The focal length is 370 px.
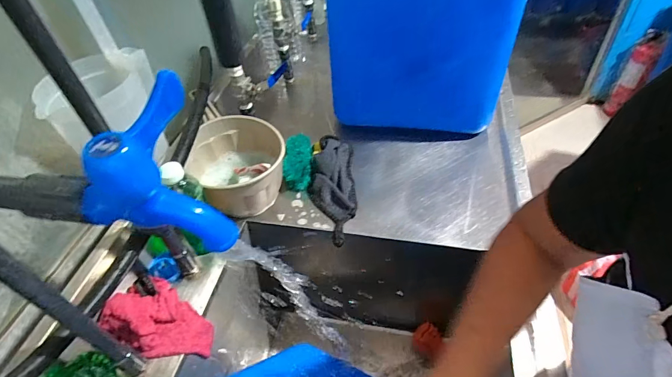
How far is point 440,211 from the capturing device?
640mm

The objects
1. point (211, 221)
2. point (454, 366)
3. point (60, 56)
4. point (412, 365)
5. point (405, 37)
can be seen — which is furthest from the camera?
point (412, 365)

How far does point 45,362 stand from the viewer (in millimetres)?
403

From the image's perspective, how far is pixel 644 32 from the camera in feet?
6.034

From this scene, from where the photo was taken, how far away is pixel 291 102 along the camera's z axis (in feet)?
3.171

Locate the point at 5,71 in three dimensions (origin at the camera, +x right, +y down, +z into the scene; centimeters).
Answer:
(-42.8, -15.1, 48.1)

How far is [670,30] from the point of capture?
1.801 meters

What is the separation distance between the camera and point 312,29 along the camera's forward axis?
1.074m

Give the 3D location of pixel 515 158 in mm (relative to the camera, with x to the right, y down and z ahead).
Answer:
(337, -56, 698)

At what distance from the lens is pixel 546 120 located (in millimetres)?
2058

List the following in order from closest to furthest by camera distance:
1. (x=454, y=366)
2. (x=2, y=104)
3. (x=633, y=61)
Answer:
(x=454, y=366) < (x=2, y=104) < (x=633, y=61)

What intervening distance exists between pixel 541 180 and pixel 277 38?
4.764 ft

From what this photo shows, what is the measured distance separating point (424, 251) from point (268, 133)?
1.158 ft

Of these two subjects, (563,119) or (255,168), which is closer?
(255,168)

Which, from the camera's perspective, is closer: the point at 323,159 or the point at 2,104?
the point at 2,104

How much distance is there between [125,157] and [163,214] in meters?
0.039

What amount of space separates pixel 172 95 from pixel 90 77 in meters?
0.508

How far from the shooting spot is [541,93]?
2473 mm

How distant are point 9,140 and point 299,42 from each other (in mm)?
706

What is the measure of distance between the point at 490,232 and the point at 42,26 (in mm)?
609

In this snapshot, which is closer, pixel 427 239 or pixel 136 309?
pixel 136 309

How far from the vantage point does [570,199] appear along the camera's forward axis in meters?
0.356

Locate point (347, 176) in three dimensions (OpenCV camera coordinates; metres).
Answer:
(0.022, -0.022, 0.683)
